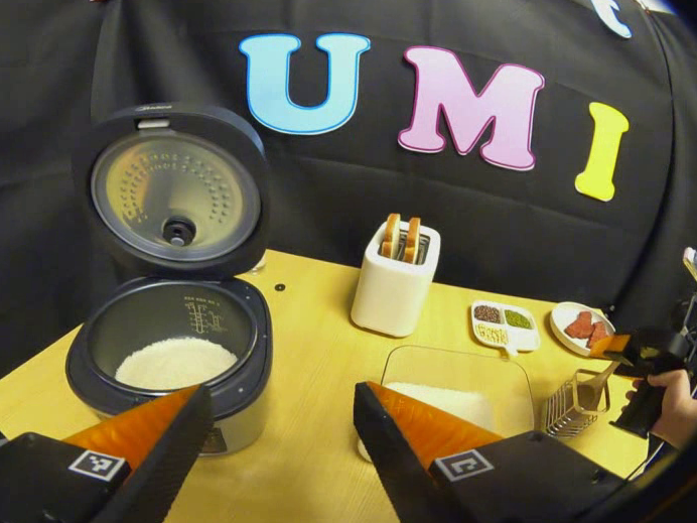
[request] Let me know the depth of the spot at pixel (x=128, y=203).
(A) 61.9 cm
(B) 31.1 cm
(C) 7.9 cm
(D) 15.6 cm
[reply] B
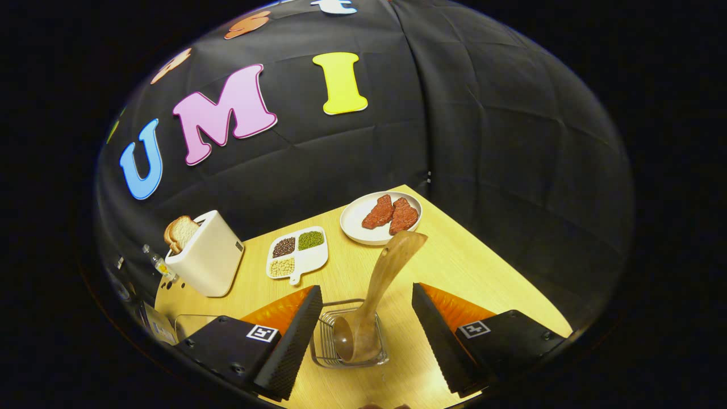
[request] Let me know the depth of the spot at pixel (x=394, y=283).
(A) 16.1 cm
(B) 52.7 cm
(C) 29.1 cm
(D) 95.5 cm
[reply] C
